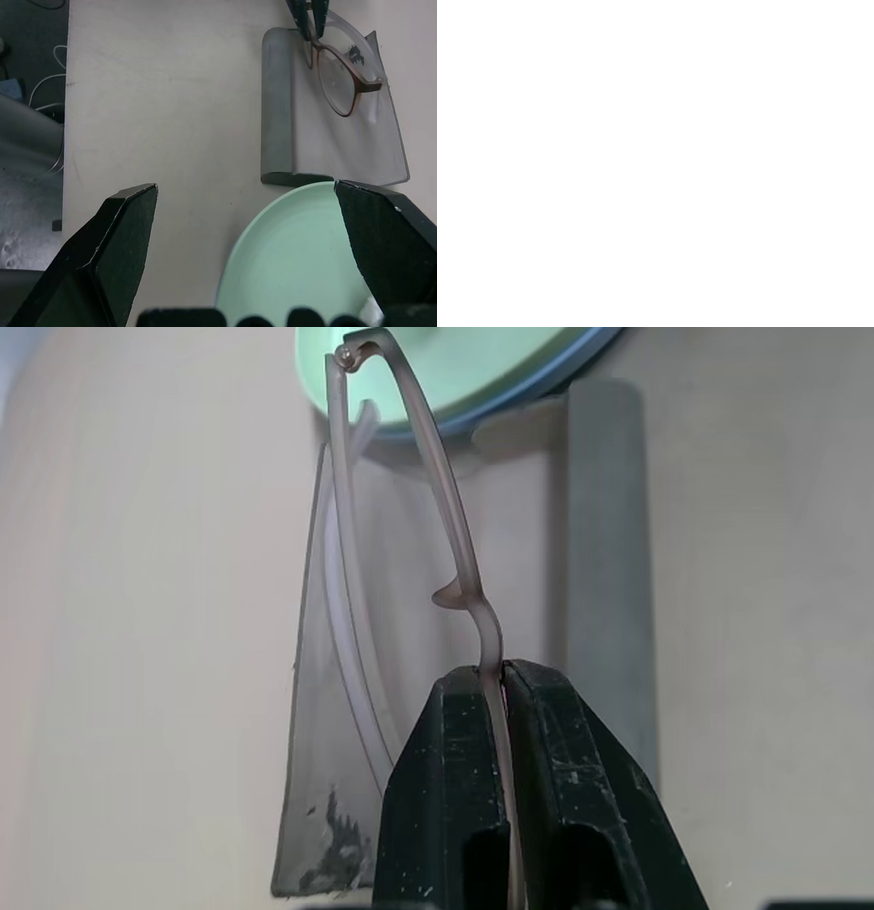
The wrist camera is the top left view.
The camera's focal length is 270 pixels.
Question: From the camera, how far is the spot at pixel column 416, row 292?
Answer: Approx. 6.3 centimeters.

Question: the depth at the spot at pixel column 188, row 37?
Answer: Approx. 23.8 centimeters.

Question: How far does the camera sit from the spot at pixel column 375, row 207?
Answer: Approx. 7.8 centimeters.

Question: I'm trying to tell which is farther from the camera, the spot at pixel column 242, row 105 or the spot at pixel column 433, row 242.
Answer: The spot at pixel column 242, row 105.

